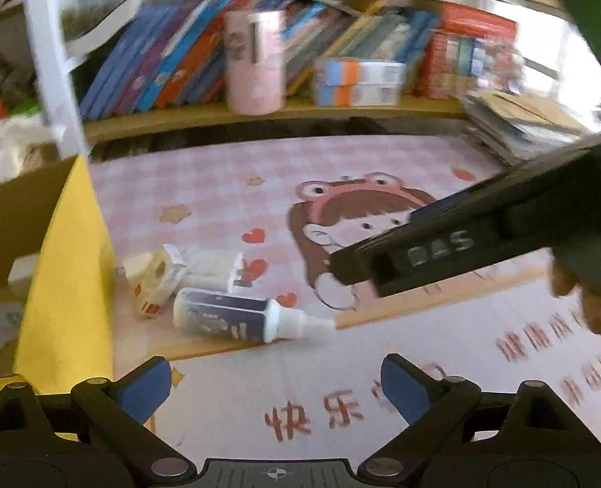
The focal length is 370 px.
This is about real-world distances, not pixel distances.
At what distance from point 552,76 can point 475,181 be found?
0.42m

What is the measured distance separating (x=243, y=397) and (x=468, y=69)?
2.492 ft

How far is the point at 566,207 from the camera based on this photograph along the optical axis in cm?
7.8

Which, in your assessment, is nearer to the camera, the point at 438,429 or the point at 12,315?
the point at 438,429

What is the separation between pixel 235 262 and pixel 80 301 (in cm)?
13.2

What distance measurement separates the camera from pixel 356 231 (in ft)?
1.26

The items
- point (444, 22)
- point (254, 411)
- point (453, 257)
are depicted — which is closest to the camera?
point (453, 257)

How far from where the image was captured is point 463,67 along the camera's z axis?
65.9 centimetres

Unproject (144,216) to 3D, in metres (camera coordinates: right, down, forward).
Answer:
(-0.178, -0.033, 0.394)

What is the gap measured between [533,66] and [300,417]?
854 millimetres

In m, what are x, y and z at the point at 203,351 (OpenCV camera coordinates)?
(-0.073, 0.081, 0.261)

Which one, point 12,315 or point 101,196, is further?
point 101,196

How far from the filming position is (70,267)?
201 millimetres

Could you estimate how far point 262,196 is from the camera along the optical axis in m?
0.43

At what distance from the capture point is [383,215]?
0.41 m

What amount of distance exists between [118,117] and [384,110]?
0.46 m

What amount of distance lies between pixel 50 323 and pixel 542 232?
0.21 metres

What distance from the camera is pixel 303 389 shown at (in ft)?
0.79

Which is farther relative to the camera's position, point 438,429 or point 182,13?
point 182,13

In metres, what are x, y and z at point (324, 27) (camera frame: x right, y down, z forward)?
(0.046, -0.374, 0.551)

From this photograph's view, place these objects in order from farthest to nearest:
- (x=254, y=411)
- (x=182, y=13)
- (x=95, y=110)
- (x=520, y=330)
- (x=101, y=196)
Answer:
(x=95, y=110) > (x=182, y=13) > (x=101, y=196) > (x=520, y=330) > (x=254, y=411)

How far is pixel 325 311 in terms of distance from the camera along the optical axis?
0.30 meters

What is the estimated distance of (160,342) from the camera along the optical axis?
264mm
